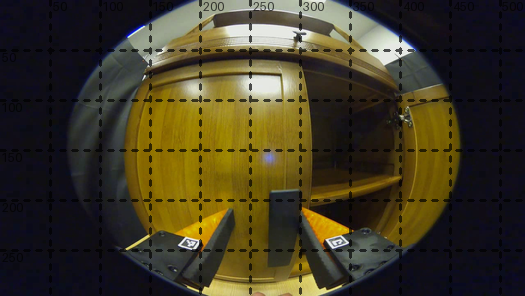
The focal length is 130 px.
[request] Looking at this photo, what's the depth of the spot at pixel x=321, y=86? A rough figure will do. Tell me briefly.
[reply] Looks like 20 centimetres.
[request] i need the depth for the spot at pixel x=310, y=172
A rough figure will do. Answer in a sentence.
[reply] It's roughly 15 centimetres from the lens.
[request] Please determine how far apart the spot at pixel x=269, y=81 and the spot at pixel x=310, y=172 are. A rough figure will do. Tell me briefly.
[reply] Somewhere around 14 centimetres.
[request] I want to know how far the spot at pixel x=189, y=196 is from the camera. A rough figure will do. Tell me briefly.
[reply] Maybe 13 centimetres.
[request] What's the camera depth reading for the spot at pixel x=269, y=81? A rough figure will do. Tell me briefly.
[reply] 15 centimetres.
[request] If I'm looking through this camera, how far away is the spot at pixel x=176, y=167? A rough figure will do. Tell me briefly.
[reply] 13 centimetres, roughly.
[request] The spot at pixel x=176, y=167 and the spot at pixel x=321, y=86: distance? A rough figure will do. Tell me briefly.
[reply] 28 centimetres
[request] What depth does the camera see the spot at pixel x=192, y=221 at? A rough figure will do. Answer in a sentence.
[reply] I'd estimate 13 centimetres.
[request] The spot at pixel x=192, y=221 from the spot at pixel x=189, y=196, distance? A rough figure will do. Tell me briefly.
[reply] Best guess: 4 centimetres.
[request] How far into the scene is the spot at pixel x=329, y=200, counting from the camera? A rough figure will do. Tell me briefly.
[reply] Somewhere near 16 centimetres.
